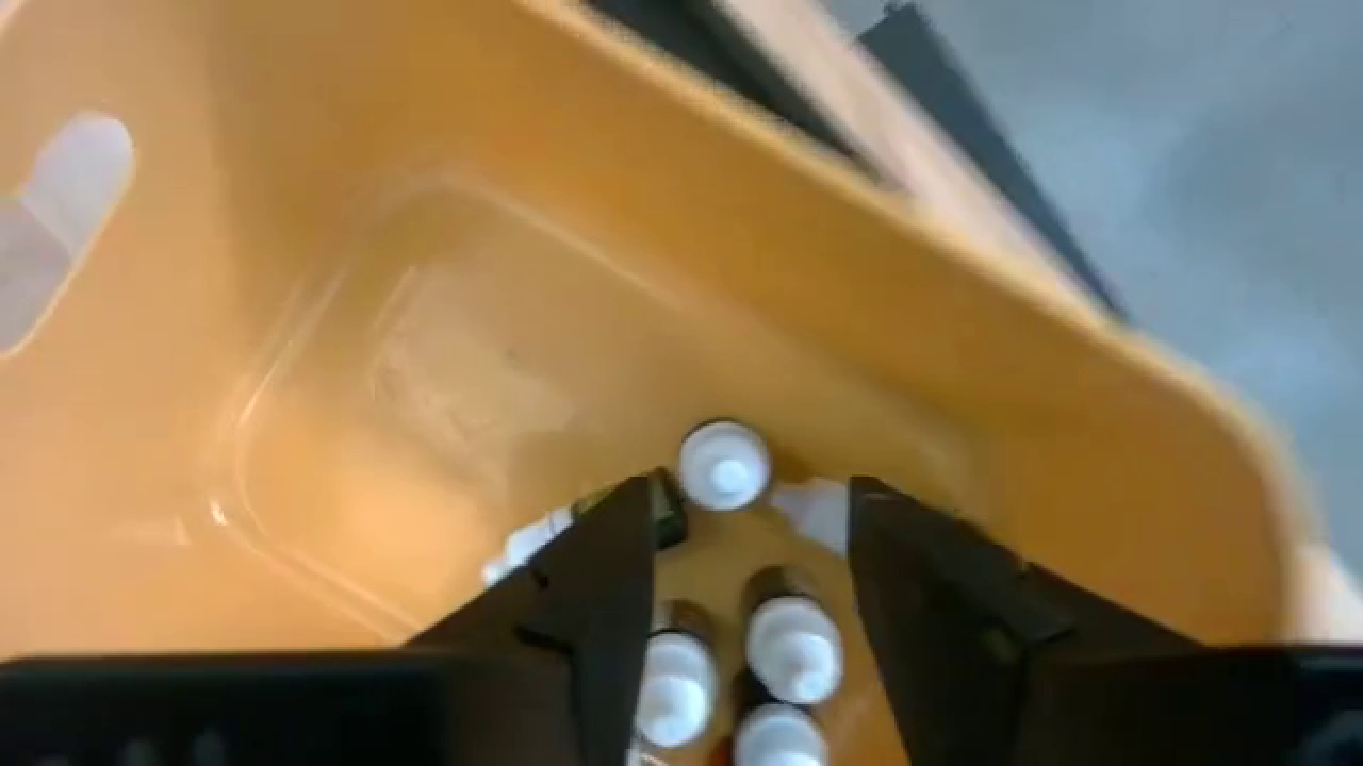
- What distance separates the small white-capped bottle seen at <727, 458> from the bin seen at <465, 256>, in centimeters? Leave out the unit.
= 8.7
- need width of the small white-capped bottle seen at <727, 458>
In centimeters, please. Leave out the unit.
= 1.8
- Which one is closer up, the small white-capped bottle seen at <727, 458> or the bin?
= small white-capped bottle
